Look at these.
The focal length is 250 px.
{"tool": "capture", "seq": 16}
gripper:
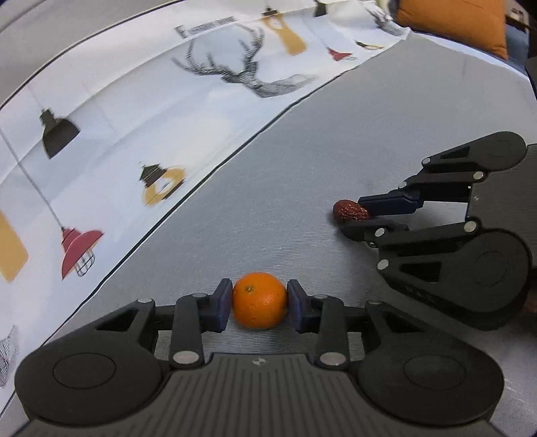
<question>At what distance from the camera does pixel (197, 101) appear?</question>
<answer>about 32.9 centimetres</answer>
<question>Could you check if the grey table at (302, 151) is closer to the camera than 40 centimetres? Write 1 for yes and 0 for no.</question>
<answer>1</answer>
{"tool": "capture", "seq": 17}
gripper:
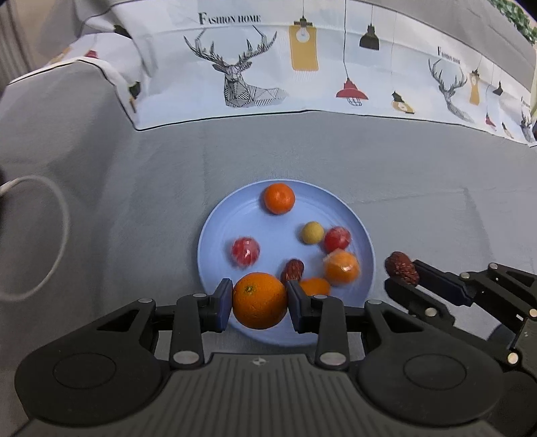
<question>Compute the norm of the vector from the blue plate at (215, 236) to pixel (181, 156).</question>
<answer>about 15.4 centimetres</answer>
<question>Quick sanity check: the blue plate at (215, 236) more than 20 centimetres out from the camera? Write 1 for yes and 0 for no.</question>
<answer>1</answer>
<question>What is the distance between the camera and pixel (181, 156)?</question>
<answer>about 35.3 centimetres</answer>
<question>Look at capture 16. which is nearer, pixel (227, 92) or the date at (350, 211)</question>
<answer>the date at (350, 211)</answer>
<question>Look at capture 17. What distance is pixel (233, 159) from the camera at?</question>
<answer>about 35.4 centimetres</answer>
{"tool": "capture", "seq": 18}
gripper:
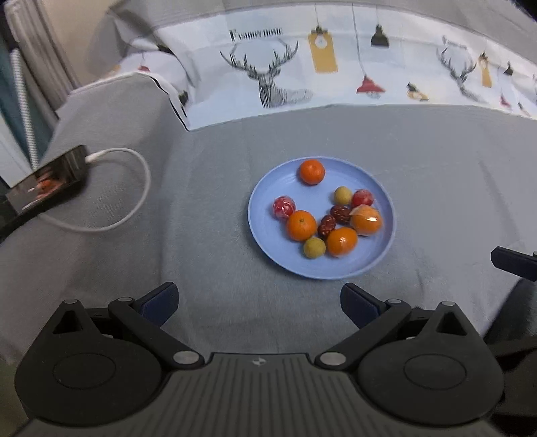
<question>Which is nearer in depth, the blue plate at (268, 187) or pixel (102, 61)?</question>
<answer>the blue plate at (268, 187)</answer>
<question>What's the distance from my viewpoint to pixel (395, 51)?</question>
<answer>about 47.1 centimetres</answer>
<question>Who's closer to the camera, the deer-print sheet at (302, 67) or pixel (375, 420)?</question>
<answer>pixel (375, 420)</answer>
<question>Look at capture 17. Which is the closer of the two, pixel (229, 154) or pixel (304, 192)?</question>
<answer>pixel (304, 192)</answer>
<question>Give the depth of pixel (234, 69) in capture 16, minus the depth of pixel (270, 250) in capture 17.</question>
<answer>7.3 centimetres</answer>
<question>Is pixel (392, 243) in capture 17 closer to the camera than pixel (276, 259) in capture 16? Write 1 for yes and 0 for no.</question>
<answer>0</answer>
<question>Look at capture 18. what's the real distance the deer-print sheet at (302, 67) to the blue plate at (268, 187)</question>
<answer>about 36.5 centimetres</answer>
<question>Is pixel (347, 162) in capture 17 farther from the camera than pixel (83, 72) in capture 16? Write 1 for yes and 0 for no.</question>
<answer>1</answer>
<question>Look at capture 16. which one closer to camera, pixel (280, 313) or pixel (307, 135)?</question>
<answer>pixel (280, 313)</answer>
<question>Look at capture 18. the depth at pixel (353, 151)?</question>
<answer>about 40.1 centimetres</answer>
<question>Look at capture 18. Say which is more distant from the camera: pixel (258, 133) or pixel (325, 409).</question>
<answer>pixel (258, 133)</answer>
